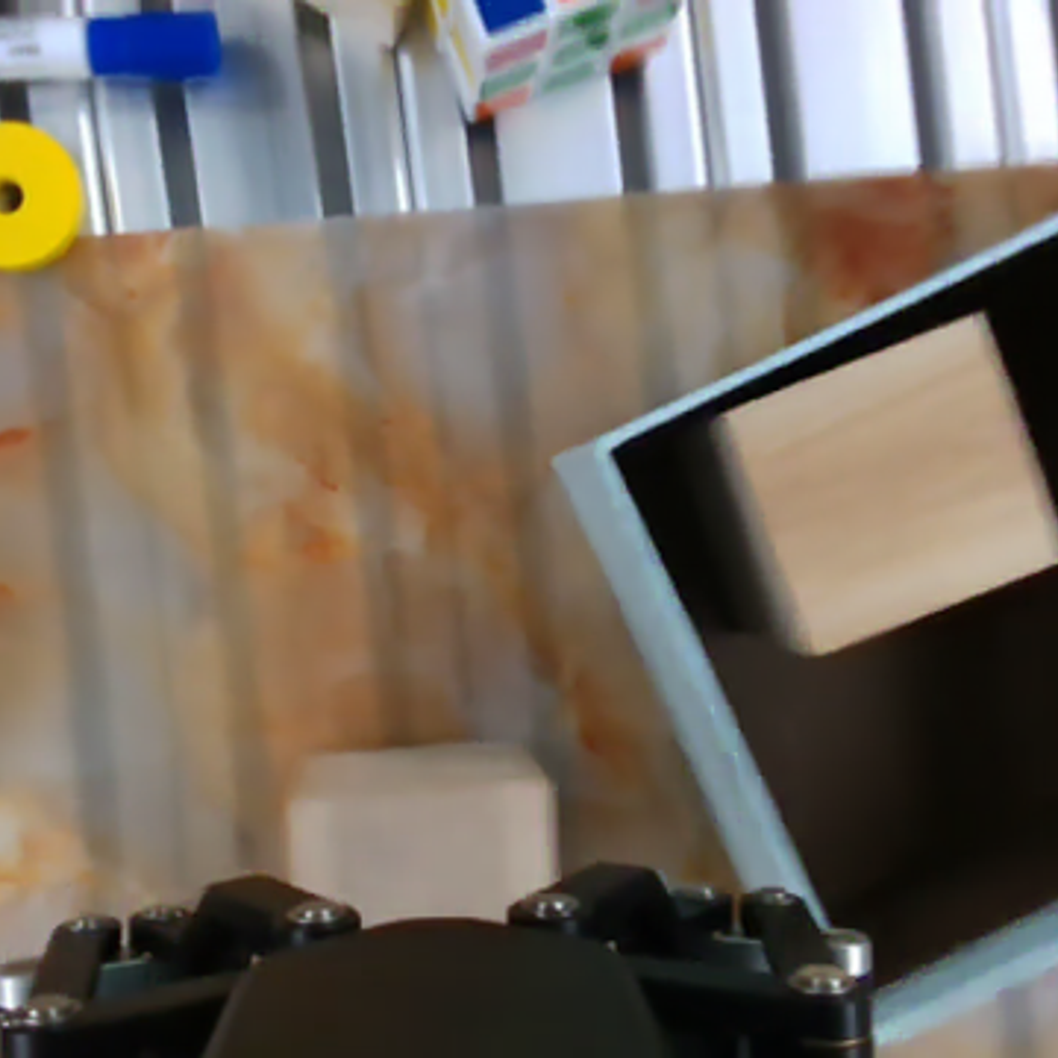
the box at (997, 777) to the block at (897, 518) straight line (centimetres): 10
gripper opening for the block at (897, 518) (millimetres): 63
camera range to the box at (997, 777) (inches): 14
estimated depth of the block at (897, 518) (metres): 0.29
